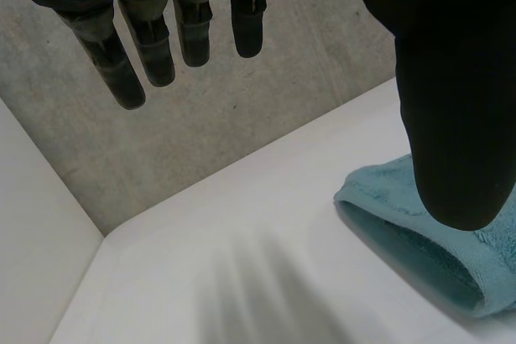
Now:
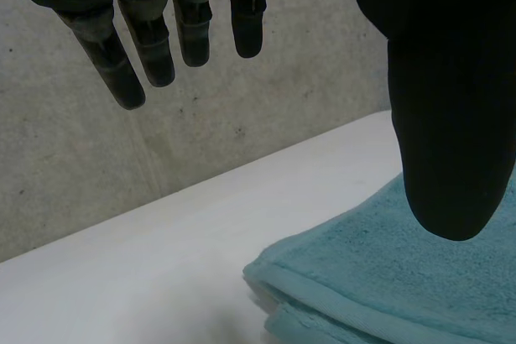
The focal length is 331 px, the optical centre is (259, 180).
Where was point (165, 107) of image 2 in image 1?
[343, 12]
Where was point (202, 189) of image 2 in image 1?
[384, 90]
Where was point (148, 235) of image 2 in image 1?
[353, 129]
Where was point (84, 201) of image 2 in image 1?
[280, 112]
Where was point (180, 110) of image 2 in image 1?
[357, 13]
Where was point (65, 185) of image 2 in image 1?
[265, 98]
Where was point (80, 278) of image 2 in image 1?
[312, 163]
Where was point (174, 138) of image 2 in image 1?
[352, 42]
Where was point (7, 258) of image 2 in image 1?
[230, 162]
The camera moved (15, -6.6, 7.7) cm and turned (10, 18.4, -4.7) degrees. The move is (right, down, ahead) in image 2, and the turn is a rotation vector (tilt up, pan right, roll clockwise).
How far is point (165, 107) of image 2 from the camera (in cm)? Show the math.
Match in image 1: (343, 12)
Lens distortion: small
With the camera's turn undone = (343, 12) rotated by (-10, -18.4, 4.7) degrees = (243, 86)
Disparity in x = 243 - 165 = 78 px
Pixels from centre = 243 - 259 = -16 px
Depth = (focal length × move right - pixels from centre × move ahead) / disparity = (331 × 15 - (-16) × 7.7) / 78 = (4965 - (-123.2)) / 78 = 5088.2 / 78 = 65.2 cm
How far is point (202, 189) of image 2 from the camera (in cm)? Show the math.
Match in image 1: (384, 90)
Lens distortion: small
With the camera's turn undone = (384, 90) rotated by (-10, -18.4, 4.7) degrees = (274, 159)
Disparity in x = 274 - 202 = 72 px
Pixels from centre = 274 - 259 = 15 px
Depth = (focal length × move right - pixels from centre × move ahead) / disparity = (331 × 15 - 15 × 7.7) / 72 = (4965 - 115.5) / 72 = 4849.5 / 72 = 67.4 cm
